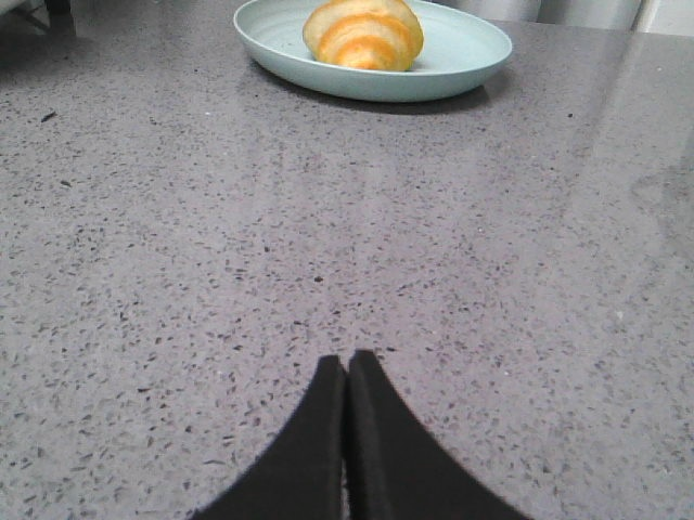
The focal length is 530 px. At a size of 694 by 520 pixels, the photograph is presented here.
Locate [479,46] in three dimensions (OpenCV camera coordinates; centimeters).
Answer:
(10.3, -16.2, 42.6)

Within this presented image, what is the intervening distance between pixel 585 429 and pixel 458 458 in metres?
0.043

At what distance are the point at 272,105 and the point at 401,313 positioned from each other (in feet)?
0.630

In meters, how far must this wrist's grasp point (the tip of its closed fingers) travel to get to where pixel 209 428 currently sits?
0.058

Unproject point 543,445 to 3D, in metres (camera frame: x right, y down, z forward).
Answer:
(0.057, 0.058, 0.158)

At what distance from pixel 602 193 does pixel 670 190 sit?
4.1 centimetres

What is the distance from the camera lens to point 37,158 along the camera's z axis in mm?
259

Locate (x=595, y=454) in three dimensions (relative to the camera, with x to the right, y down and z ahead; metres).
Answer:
(0.072, 0.060, 0.157)

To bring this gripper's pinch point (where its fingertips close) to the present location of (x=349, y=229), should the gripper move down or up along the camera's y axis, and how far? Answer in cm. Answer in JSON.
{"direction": "up", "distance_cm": 4.1}

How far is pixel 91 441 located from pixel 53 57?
31.2cm

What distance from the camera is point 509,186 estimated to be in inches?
10.93

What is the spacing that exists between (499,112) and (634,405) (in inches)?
9.15

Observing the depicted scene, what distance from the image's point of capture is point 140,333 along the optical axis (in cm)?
17.8

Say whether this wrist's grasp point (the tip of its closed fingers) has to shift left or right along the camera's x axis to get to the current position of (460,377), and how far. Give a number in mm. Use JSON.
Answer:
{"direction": "right", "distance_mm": 35}

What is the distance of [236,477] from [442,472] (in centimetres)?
8.8

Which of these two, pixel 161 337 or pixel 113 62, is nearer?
pixel 161 337

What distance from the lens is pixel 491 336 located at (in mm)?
191

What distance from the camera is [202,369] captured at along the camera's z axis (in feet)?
0.552

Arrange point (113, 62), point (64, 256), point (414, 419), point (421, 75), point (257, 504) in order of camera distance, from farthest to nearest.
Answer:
point (113, 62) > point (421, 75) > point (64, 256) > point (414, 419) > point (257, 504)

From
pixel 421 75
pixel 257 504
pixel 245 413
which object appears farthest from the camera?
pixel 421 75

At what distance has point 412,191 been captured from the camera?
0.267 metres

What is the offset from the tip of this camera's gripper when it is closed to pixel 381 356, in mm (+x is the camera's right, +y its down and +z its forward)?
(9, 5, 62)

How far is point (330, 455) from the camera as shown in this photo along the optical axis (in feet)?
0.248

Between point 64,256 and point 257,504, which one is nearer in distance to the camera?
point 257,504

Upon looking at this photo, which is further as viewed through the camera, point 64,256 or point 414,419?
point 64,256

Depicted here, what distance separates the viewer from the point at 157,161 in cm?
26.7

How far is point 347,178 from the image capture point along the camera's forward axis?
10.70 inches
